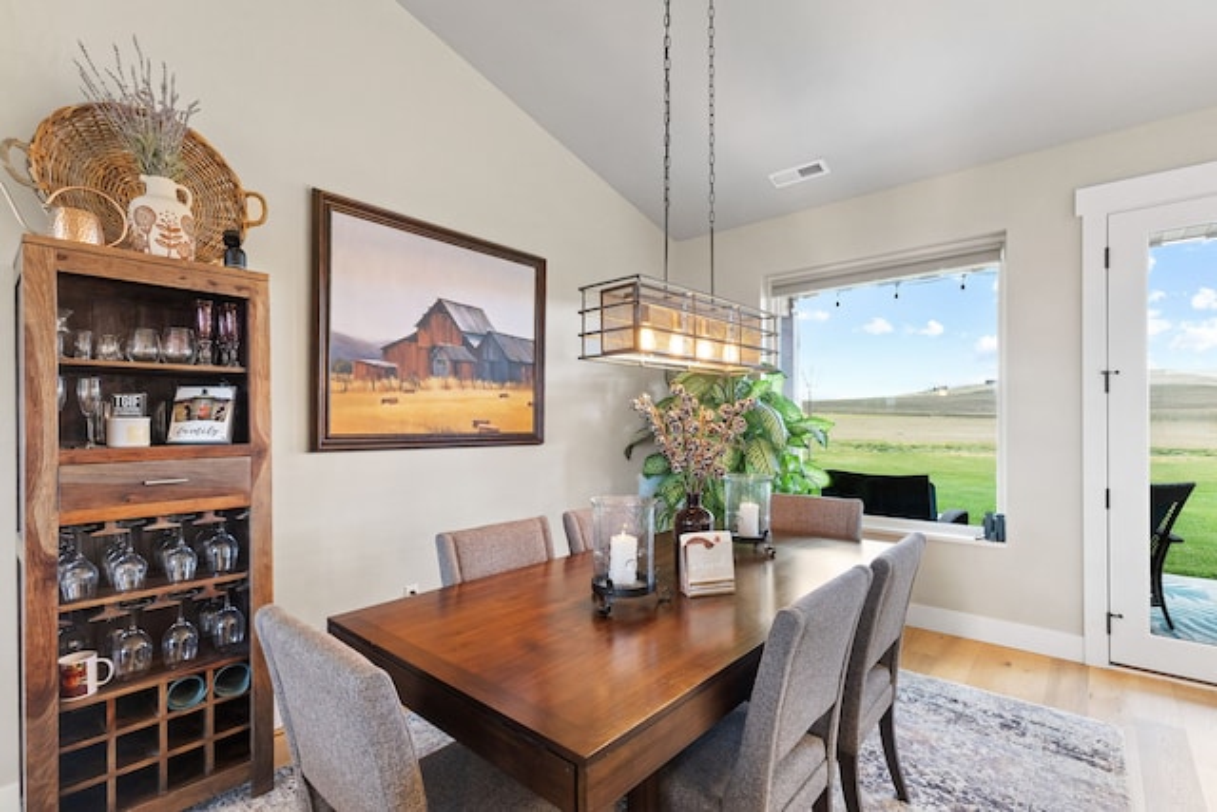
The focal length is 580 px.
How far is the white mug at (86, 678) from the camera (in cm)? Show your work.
Edges: (58, 674), (113, 674)
Actual size ≈ 15.9 cm
Apparent size = 113 − 58 = 55 px
Depth = focal length × actual size / apparent size = 580 × 15.9 / 55 = 167.7 cm
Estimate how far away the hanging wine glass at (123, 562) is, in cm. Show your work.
Edges: (114, 523), (130, 591)
Actual size ≈ 22.1 cm
Apparent size = √((130 − 114)² + (591 − 523)²) = 70 px
Depth = focal length × actual size / apparent size = 580 × 22.1 / 70 = 183.1 cm
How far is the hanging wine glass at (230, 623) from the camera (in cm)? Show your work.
Edges: (225, 591), (225, 648)
Actual size ≈ 20.0 cm
Apparent size = 648 − 591 = 57 px
Depth = focal length × actual size / apparent size = 580 × 20.0 / 57 = 203.5 cm
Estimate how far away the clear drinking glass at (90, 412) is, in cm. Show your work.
Edges: (88, 376), (88, 448)
Actual size ≈ 22.7 cm
Apparent size = 448 − 376 = 72 px
Depth = focal length × actual size / apparent size = 580 × 22.7 / 72 = 182.9 cm
